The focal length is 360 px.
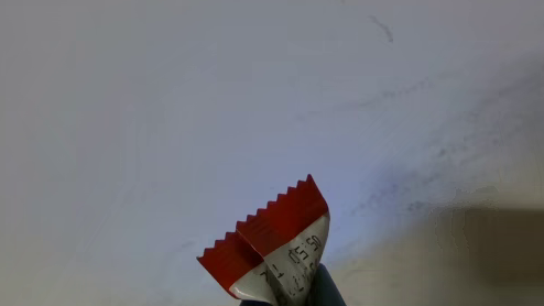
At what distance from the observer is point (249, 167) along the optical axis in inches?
6.45

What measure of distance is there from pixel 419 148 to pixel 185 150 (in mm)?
101

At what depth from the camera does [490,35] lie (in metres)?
0.114

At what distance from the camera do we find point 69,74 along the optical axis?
15.6 centimetres

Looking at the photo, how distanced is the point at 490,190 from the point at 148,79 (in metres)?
0.152

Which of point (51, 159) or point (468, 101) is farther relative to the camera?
point (51, 159)

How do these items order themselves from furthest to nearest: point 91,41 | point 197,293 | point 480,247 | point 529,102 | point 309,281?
point 197,293
point 480,247
point 91,41
point 529,102
point 309,281

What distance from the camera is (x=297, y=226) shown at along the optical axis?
0.085m

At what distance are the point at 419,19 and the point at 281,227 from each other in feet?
0.268

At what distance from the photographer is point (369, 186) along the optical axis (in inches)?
6.25

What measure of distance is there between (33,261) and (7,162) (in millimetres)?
85

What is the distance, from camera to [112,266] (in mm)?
231

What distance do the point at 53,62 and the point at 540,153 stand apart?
0.202 meters

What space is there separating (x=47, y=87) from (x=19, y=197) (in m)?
0.085

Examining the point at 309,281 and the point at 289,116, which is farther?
the point at 289,116

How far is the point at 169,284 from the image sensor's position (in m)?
0.233

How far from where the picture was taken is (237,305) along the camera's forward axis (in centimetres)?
23.4

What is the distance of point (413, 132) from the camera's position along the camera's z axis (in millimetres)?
139

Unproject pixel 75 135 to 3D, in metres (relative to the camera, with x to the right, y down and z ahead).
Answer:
(-0.095, -0.008, 0.175)

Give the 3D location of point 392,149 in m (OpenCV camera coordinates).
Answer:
(0.050, -0.002, 0.145)

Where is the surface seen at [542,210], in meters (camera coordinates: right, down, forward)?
(0.119, 0.025, 0.151)

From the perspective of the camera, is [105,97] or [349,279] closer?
[105,97]

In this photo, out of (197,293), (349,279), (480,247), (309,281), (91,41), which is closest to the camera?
(309,281)
